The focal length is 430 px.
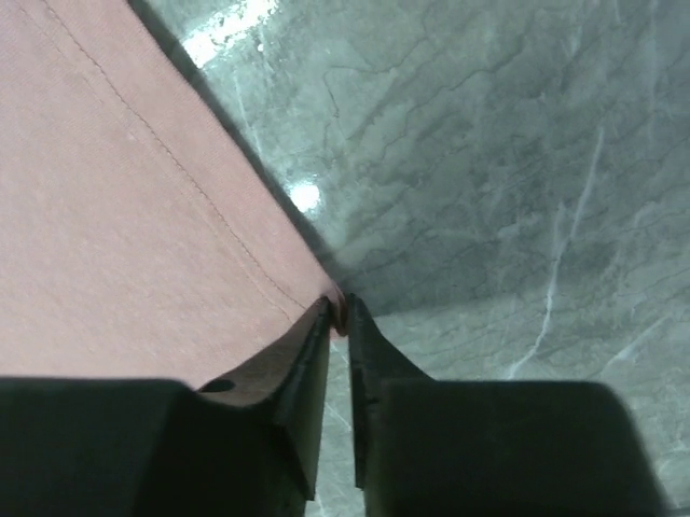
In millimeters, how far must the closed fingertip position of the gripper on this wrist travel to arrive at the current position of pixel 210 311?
50

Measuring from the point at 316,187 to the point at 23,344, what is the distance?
0.157 metres

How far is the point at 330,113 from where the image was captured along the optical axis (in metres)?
0.115

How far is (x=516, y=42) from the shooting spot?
100 mm

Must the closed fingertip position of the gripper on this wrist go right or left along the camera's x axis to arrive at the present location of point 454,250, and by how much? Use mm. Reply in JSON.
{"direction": "right", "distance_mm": 37}

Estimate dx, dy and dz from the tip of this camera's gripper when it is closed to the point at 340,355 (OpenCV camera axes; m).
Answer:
(0.000, 0.020, 0.016)

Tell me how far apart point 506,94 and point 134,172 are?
11.0cm

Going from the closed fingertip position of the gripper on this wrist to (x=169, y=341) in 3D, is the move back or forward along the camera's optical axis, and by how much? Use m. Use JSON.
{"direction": "forward", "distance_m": 0.023}

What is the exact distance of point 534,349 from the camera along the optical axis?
15.2cm

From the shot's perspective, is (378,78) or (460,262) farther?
(460,262)

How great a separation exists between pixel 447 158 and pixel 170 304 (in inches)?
4.48

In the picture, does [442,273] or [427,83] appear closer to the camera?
[427,83]

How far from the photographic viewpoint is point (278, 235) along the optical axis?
0.450ft

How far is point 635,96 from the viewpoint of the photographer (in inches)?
4.08

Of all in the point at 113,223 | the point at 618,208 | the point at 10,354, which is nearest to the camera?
the point at 618,208

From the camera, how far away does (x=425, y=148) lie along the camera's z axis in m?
0.117

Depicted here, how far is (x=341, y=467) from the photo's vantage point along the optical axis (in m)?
0.208

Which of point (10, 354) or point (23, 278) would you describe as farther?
point (10, 354)

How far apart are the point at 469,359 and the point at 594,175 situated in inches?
3.06

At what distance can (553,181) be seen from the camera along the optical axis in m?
0.118

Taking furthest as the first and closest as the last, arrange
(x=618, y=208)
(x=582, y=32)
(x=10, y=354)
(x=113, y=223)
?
(x=10, y=354) → (x=113, y=223) → (x=618, y=208) → (x=582, y=32)

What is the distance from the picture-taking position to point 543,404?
0.033 metres

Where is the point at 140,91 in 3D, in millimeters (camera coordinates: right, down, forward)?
(-59, -46, 117)

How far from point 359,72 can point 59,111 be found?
0.089 metres

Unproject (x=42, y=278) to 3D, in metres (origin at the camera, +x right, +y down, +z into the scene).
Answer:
(-0.119, 0.008, 0.161)

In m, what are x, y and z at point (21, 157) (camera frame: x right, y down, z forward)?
(-0.105, -0.031, 0.132)

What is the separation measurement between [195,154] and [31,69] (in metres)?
0.049
